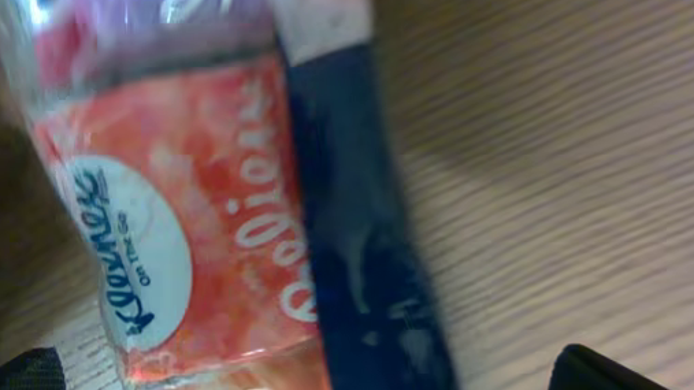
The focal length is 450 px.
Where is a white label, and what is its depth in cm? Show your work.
Position in the image: (126, 218)
Edge pixels: (103, 156), (168, 339)
Size in the image = √((168 - 103)² + (339 - 156)²) = 194 px
Real size ≈ 3.3 cm
Distance from the camera = focal length × real size / size in the image = 450 × 3.3 / 194 = 7.7 cm
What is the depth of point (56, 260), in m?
0.138
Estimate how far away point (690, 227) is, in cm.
14.6
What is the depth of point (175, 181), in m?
0.073
